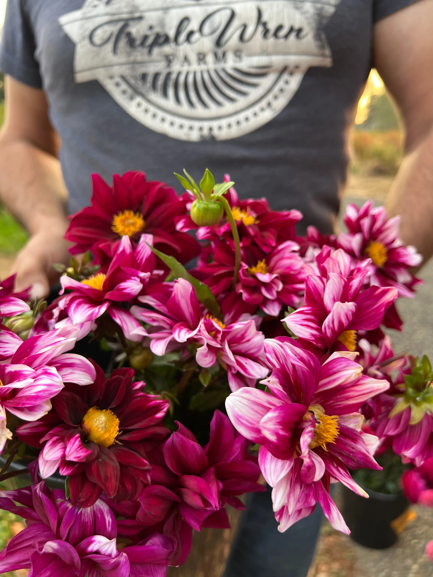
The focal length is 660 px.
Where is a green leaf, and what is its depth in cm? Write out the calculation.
Location: (195, 282)
Edges: (148, 244), (220, 311)
Apparent size = √((220 - 148)² + (311 - 244)²) = 98 px
True size ≈ 7.4 cm
Depth = focal length × true size / apparent size = 660 × 7.4 / 98 = 49.8 cm
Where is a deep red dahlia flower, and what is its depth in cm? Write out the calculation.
Location: (99, 436)
Edges: (43, 478), (154, 396)
Apparent size = √((154 - 43)² + (478 - 396)²) = 138 px
True size ≈ 8.9 cm
Depth = focal length × true size / apparent size = 660 × 8.9 / 138 = 42.6 cm
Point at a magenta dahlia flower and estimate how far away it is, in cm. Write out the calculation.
Location: (307, 427)
Edges: (298, 344), (310, 512)
Apparent size = √((310 - 298)² + (512 - 344)²) = 168 px
True size ≈ 10.5 cm
Depth = focal length × true size / apparent size = 660 × 10.5 / 168 = 41.2 cm
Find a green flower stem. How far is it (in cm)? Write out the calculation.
Location: (234, 238)
Edges: (223, 196), (235, 284)
Apparent size = √((235 - 223)² + (284 - 196)²) = 89 px
True size ≈ 6.6 cm
Depth = focal length × true size / apparent size = 660 × 6.6 / 89 = 48.9 cm
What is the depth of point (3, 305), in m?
0.47
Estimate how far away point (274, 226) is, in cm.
55.3
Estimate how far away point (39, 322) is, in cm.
48.4
